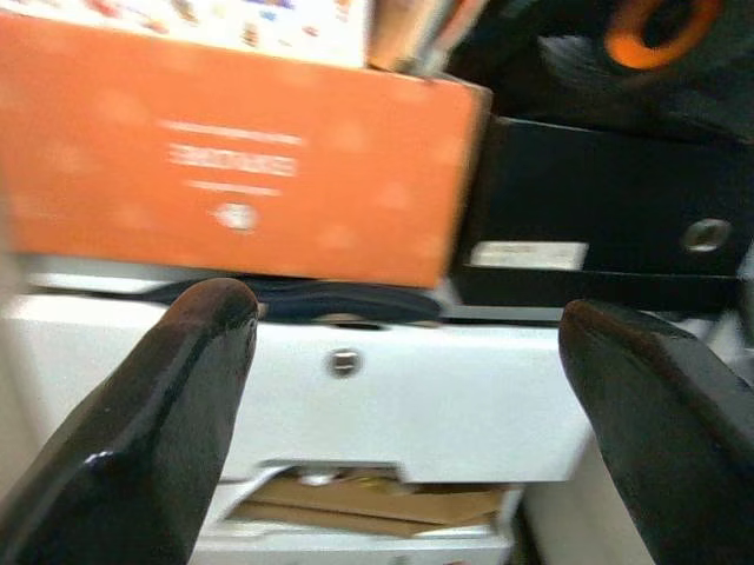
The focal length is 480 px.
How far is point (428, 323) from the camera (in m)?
0.345
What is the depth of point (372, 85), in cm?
27.5
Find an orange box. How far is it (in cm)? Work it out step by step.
Pixel: (223, 175)
Endpoints: (212, 267), (244, 55)
Apparent size = sqrt((244 - 212)^2 + (267 - 55)^2) = 214 px
True size ≈ 13.4 cm
Depth = focal length * true size / apparent size = 480 * 13.4 / 214 = 30.1 cm
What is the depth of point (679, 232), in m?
0.311
